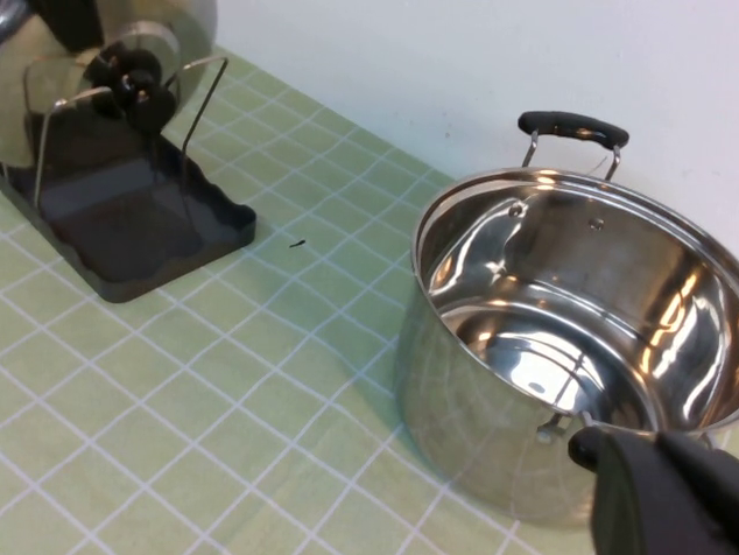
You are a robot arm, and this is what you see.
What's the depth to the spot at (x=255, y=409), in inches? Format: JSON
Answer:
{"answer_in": 18.8}
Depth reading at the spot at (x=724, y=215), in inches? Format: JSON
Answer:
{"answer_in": 23.5}
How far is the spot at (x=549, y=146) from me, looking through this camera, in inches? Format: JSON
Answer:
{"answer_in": 25.8}
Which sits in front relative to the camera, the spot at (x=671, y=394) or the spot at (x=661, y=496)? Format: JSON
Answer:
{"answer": "spot at (x=661, y=496)"}
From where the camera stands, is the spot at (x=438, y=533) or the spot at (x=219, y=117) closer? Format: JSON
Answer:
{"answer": "spot at (x=438, y=533)"}
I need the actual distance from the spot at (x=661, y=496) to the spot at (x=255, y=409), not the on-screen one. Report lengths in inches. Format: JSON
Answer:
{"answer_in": 16.1}
